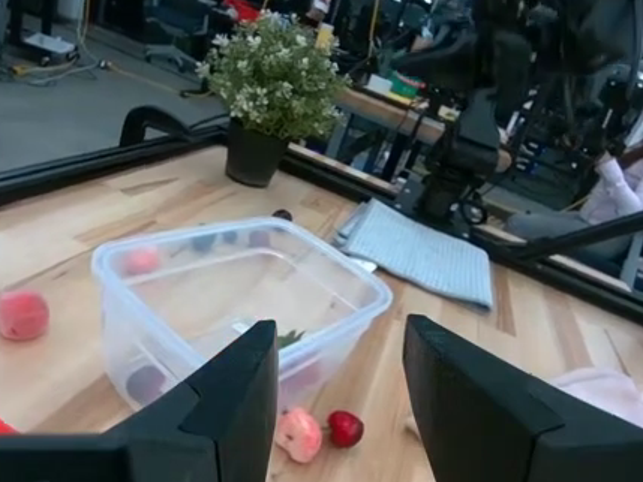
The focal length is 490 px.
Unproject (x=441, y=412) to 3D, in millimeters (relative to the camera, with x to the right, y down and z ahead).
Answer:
(21, 30, 85)

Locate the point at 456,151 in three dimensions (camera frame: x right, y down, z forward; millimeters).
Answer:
(184, -122, 680)

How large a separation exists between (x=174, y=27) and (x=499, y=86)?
17.355 feet

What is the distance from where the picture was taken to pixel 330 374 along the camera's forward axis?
1.121 ft

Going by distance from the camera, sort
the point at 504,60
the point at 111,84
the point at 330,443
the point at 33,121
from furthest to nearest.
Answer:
the point at 111,84 → the point at 33,121 → the point at 504,60 → the point at 330,443

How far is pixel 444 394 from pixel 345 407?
0.901 feet

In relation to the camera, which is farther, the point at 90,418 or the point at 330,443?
the point at 330,443

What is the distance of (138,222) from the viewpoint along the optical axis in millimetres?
471

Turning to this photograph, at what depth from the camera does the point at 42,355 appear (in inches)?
11.25

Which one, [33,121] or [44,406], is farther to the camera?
[33,121]

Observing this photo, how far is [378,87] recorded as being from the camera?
2.21 m

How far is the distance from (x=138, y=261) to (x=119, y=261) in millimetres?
14

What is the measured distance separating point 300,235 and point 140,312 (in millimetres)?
164

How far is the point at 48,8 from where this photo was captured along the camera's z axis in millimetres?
3807

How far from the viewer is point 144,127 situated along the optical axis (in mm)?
680

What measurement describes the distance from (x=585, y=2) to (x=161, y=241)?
449 mm

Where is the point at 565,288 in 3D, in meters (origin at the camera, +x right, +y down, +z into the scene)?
(0.357, 0.070, 0.729)

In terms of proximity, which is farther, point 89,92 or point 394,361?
point 89,92

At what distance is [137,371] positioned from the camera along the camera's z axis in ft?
0.85

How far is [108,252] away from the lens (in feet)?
0.84

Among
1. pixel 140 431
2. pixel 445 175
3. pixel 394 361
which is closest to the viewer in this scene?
pixel 140 431

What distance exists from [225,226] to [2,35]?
387.5cm

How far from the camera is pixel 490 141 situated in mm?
682
